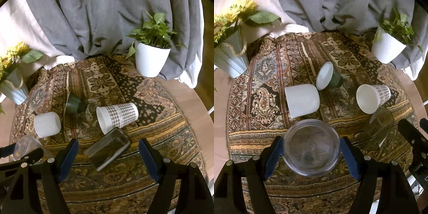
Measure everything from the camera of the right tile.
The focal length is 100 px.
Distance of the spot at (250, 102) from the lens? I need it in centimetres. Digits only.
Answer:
23.1
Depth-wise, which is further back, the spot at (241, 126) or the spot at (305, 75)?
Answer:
spot at (305, 75)
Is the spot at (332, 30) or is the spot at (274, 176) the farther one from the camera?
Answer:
spot at (332, 30)
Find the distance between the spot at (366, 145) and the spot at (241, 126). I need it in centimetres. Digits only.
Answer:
32.7
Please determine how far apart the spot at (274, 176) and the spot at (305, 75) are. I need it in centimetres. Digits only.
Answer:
27.9
